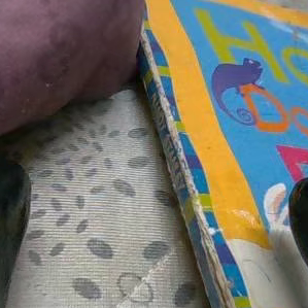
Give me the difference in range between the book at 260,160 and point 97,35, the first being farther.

about 35 millimetres

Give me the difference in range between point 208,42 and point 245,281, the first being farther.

about 71 millimetres

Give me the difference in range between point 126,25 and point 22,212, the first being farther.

about 21 millimetres

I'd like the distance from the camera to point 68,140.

about 134 millimetres

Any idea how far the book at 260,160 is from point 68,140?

about 63 millimetres

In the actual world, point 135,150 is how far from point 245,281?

about 56 millimetres

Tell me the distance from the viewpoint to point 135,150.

about 139 millimetres

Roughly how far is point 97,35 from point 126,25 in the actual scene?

about 15 millimetres

